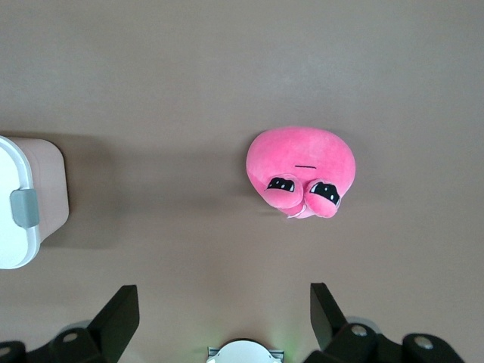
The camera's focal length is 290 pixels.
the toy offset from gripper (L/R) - Right by 10.7 centimetres.
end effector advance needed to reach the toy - 31.1 centimetres.
